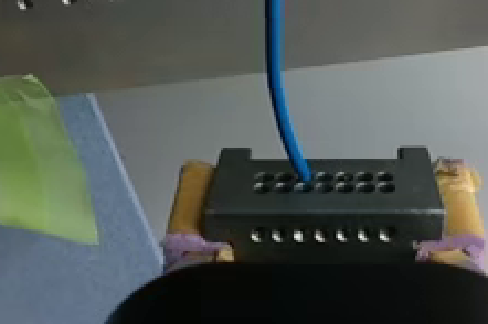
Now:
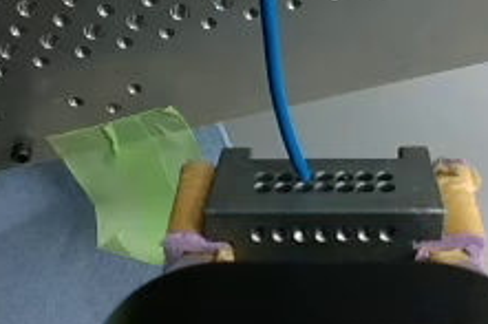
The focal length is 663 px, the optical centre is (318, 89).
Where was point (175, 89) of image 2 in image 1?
[36, 58]
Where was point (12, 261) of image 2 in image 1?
out of view
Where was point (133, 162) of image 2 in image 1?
out of view
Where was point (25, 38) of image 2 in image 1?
out of view
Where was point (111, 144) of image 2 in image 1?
out of view
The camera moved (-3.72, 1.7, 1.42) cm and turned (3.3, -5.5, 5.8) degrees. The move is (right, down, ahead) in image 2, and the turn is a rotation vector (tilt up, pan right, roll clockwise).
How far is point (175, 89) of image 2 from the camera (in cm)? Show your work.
Match in image 1: (36, 58)
Lens distortion: small
Corrected for the turn = (36, 58) rotated by (-3.3, 5.5, -5.8) degrees = (109, 121)
Shift in x = 109 - 175 = -66 px
Pixels from centre = 109 - 318 = -209 px
Depth = (focal length * move right - pixels from centre * move ahead) / shift = (663 * (-3.72) - (-209) * 1.42) / (-66) = (-2466.36 - (-296.78)) / (-66) = -2169.58 / (-66) = 32.9 cm
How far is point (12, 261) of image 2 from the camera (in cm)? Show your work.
Match in image 1: out of view, so can't triangulate
Depth ≈ 42.9 cm
